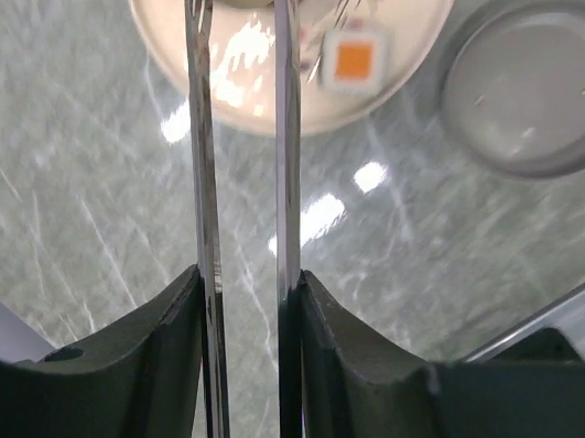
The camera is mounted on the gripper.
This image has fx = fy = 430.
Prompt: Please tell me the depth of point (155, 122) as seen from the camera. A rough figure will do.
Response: 316 millimetres

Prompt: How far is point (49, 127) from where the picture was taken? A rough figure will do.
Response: 319 millimetres

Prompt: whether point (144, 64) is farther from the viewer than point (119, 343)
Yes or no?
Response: yes

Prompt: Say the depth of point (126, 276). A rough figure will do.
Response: 359 millimetres

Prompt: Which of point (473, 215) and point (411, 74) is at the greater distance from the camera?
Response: point (473, 215)

